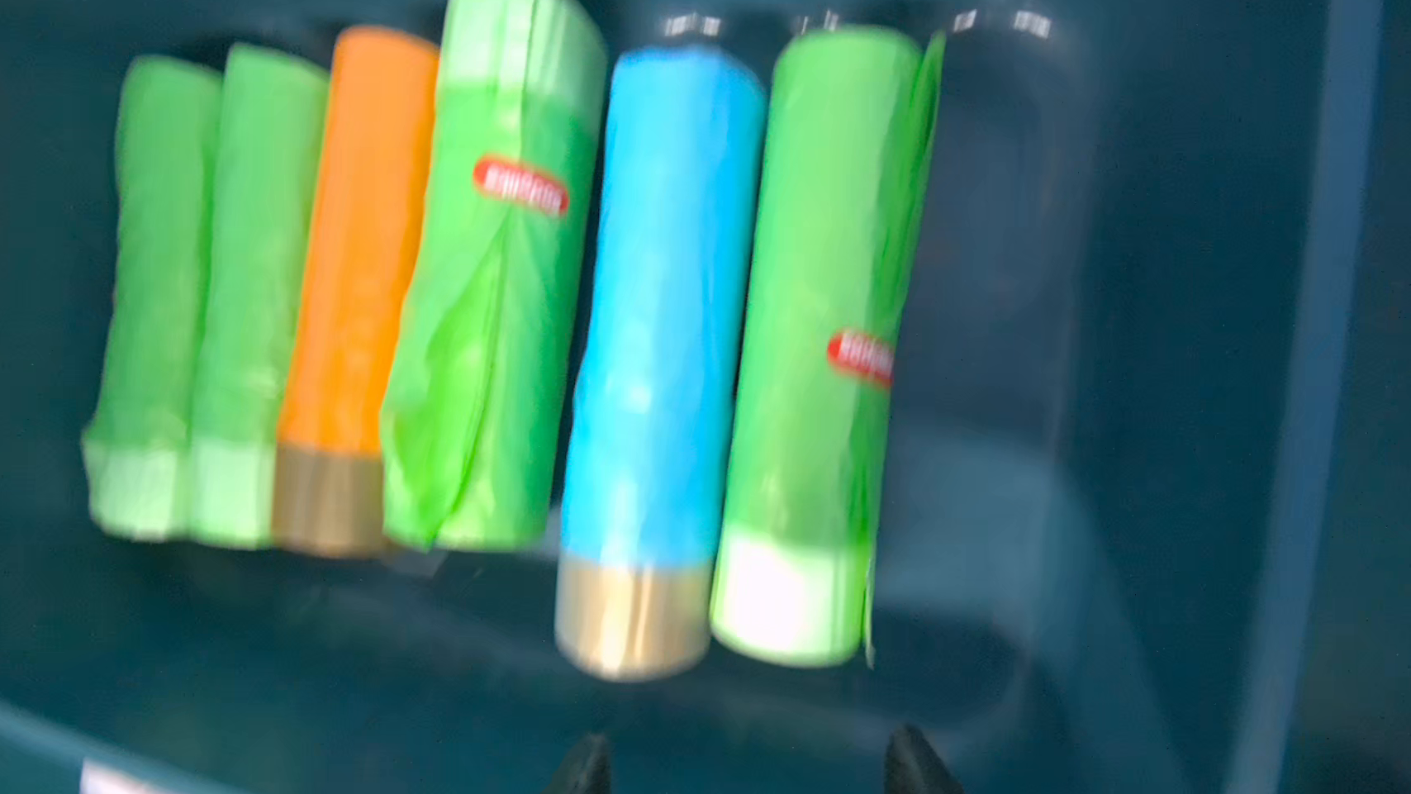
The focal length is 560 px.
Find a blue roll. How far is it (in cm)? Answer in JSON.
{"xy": [660, 333], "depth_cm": 13.8}
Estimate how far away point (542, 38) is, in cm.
14.9
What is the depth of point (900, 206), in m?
0.13
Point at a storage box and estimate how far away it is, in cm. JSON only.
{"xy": [1294, 402], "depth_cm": 9.2}
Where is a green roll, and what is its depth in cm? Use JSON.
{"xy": [815, 351], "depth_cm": 13.1}
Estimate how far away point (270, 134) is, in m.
0.17
